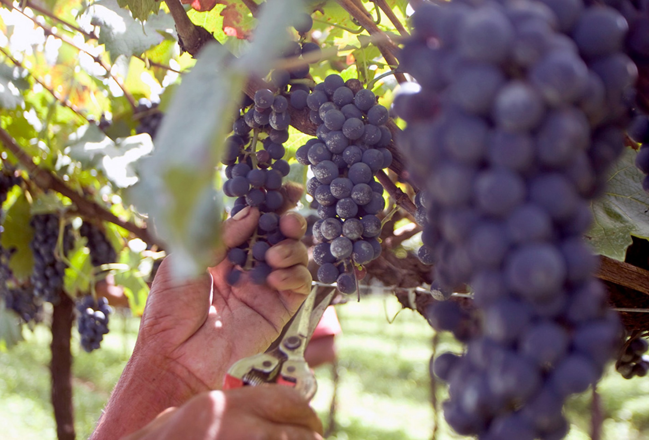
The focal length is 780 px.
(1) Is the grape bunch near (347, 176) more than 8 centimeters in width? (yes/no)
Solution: No
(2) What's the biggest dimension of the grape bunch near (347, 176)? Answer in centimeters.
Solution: Roughly 16.0 centimeters
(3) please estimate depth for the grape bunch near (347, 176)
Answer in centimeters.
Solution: Roughly 60.0 centimeters
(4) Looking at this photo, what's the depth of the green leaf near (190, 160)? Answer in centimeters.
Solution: Roughly 34.8 centimeters
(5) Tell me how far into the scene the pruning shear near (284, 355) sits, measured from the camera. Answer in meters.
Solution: Roughly 0.595 meters
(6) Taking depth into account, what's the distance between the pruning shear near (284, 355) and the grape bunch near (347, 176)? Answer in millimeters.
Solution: Roughly 145 millimeters
